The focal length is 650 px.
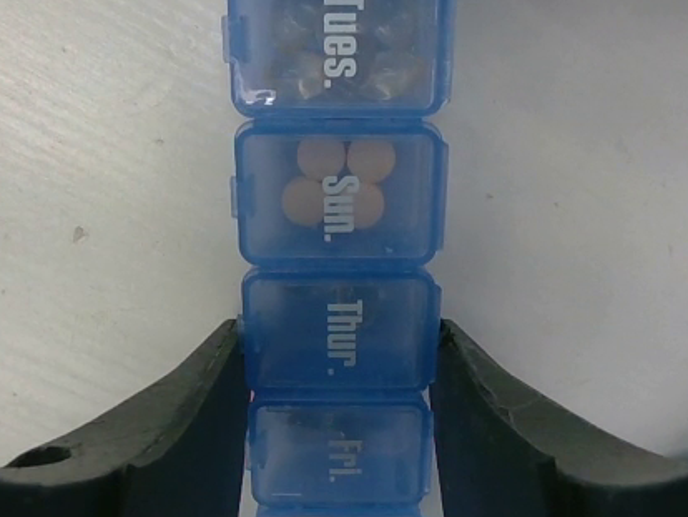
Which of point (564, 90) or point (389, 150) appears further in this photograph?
point (564, 90)

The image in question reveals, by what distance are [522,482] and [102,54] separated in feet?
0.363

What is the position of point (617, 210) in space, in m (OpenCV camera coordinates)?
(0.064, -0.011, 0.152)

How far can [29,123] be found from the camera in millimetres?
132

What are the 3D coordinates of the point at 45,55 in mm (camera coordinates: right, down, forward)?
(-59, -40, 128)

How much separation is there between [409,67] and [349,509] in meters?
0.094

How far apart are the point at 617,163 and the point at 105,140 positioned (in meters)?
0.113

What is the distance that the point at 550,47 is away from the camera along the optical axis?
5.44 inches

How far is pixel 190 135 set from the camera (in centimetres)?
13.6

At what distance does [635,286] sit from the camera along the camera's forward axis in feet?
0.520

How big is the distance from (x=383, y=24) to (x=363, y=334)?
0.058 meters

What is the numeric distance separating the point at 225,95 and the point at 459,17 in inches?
2.02

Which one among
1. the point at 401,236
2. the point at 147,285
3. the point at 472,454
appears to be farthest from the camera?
the point at 147,285

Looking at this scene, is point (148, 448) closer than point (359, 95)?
Yes

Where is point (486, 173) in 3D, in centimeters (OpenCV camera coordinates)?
(3.2, -1.9, 14.5)

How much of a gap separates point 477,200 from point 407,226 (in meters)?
0.030

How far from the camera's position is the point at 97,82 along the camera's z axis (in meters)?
0.131

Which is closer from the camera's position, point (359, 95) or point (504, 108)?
point (359, 95)

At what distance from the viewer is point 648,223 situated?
154 mm

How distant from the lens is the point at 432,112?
0.119 m

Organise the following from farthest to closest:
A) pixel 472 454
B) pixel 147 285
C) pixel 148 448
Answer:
pixel 147 285 → pixel 472 454 → pixel 148 448

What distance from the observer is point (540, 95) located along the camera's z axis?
14.1cm

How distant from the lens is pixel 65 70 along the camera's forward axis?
0.129m
